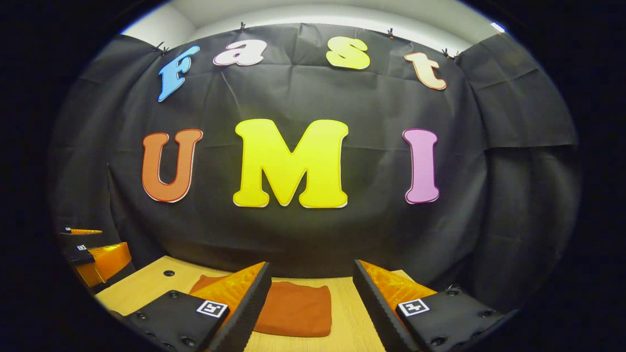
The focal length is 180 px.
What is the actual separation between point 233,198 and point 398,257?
68.3 cm

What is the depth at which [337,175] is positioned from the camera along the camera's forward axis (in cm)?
56.5

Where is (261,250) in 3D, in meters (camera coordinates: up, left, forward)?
(-0.295, 0.182, 0.564)

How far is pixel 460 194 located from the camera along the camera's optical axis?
0.591m

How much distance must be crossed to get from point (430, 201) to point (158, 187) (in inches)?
41.63

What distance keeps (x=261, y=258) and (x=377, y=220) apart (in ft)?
1.454

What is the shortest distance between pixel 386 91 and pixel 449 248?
0.831 metres

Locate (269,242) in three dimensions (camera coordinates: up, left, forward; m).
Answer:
(-0.255, 0.149, 0.559)

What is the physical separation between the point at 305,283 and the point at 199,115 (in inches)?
32.35

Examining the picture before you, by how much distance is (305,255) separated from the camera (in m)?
0.583

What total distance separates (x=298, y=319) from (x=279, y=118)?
0.703 meters

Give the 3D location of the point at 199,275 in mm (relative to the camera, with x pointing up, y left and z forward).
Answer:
(-450, 464, 519)

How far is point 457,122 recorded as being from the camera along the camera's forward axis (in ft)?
2.001

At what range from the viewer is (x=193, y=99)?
54.2 cm

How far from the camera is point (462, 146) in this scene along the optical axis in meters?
0.603

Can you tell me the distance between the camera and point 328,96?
59.5 cm

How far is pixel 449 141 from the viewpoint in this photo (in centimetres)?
60.4

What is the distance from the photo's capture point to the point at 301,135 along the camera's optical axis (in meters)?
0.570
